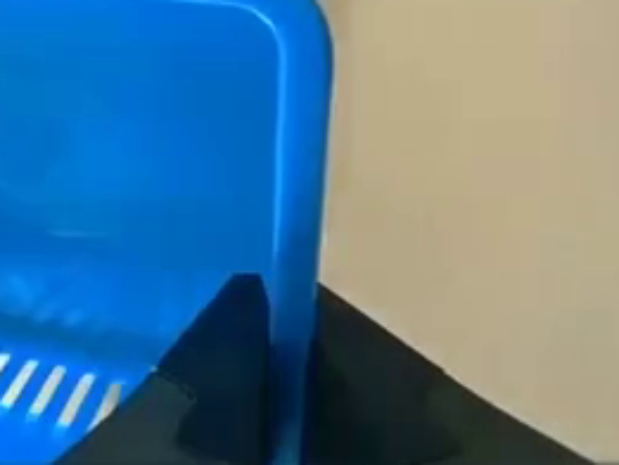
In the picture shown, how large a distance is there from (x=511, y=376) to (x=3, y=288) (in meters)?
0.193

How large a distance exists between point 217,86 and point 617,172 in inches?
7.18

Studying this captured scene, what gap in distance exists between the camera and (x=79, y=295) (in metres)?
0.171

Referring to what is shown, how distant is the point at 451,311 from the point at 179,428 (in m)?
0.243

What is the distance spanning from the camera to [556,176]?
28.5cm

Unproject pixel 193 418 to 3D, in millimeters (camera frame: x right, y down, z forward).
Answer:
(-10, 16, 66)

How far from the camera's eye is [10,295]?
17.4cm

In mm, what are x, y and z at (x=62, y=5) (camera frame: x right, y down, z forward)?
(-48, -44, 141)

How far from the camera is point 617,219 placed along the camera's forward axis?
11.10 inches

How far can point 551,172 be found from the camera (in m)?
0.285

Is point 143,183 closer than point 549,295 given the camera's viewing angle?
Yes

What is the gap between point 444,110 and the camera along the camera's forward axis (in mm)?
290

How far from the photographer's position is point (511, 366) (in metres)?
0.296

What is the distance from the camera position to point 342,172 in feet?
0.986

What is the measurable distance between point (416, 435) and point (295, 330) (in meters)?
0.024

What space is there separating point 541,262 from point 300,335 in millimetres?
219

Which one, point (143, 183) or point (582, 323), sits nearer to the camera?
point (143, 183)

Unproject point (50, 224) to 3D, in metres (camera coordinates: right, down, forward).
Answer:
(-0.058, -0.002, 0.167)

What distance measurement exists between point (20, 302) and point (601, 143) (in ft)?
0.669

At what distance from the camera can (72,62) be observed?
146mm

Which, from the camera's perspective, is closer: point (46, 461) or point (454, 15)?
point (46, 461)
